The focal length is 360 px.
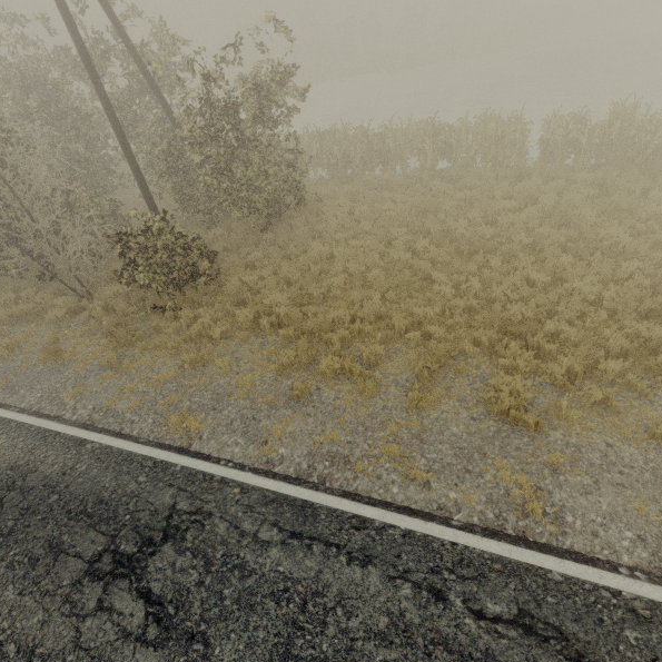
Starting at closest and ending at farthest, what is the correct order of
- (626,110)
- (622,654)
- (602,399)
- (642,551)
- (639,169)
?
(622,654)
(642,551)
(602,399)
(639,169)
(626,110)

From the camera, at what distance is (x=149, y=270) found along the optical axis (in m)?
9.36

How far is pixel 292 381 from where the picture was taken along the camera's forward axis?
7.68 m

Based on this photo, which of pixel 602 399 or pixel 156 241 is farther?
pixel 156 241

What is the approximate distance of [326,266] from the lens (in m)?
10.8

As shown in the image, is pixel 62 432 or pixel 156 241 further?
pixel 156 241

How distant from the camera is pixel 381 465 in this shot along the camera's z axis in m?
5.97

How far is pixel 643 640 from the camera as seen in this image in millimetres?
3863

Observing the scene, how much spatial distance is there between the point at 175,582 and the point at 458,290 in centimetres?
826

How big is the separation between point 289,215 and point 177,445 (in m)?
9.50

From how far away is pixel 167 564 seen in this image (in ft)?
16.9

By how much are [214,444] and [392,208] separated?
9973 millimetres

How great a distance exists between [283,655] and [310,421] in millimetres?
3376

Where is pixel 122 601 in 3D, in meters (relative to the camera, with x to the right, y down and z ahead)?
(-2.85, 3.70, 4.89)

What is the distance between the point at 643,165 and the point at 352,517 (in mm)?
14151

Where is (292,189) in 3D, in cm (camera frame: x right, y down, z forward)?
(-135, -489, 1229)

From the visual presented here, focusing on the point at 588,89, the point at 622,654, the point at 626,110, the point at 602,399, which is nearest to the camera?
the point at 622,654

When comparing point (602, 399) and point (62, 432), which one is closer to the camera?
point (602, 399)

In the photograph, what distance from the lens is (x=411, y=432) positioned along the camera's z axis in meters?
6.33

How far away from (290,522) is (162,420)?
11.8 ft

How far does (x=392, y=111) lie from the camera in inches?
985

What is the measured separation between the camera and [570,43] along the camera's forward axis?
32.4 metres
